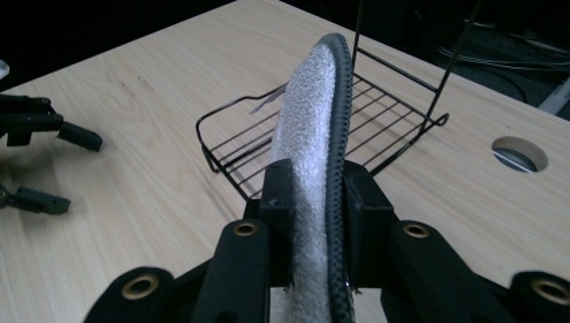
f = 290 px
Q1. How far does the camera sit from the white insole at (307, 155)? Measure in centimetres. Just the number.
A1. 9.5

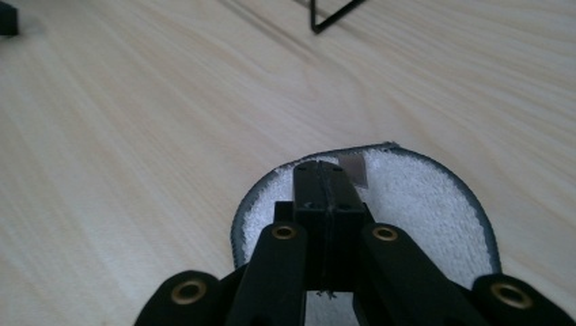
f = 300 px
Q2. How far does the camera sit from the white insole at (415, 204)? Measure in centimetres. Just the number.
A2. 10.1

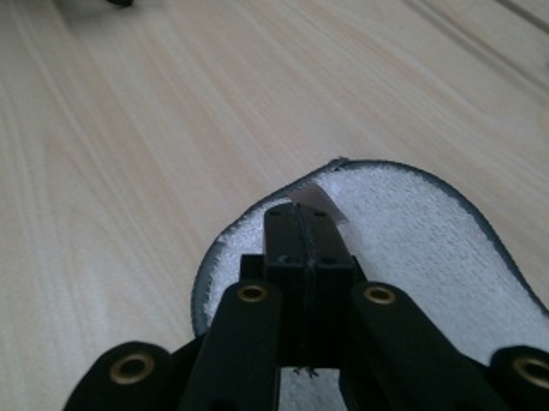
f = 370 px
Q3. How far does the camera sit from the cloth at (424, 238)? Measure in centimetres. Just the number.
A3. 10.8

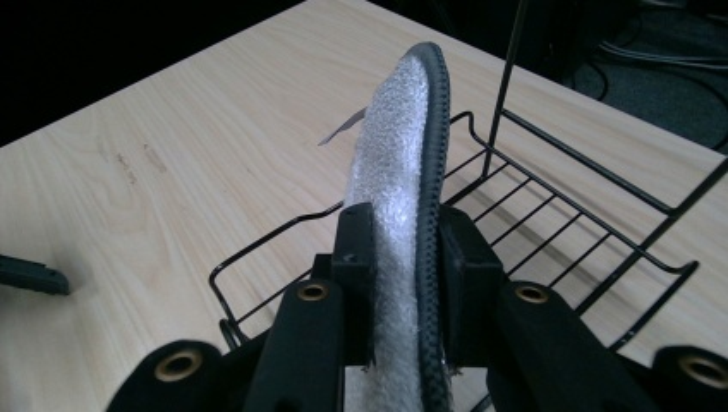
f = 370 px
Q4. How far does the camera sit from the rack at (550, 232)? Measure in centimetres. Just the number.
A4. 24.3

